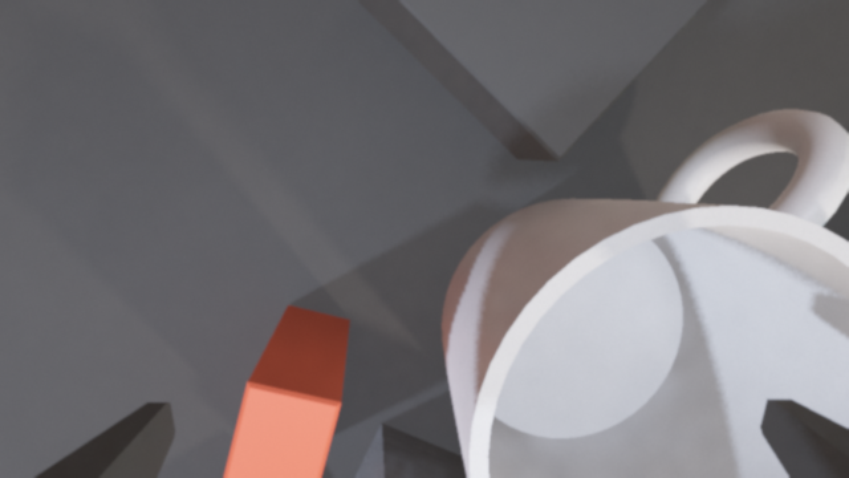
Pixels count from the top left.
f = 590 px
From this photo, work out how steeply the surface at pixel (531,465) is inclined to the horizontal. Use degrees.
86
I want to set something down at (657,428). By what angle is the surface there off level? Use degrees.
86
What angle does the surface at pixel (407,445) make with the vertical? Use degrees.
0
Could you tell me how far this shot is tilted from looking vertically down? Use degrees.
10
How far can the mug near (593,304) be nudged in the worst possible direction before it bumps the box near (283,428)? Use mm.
25
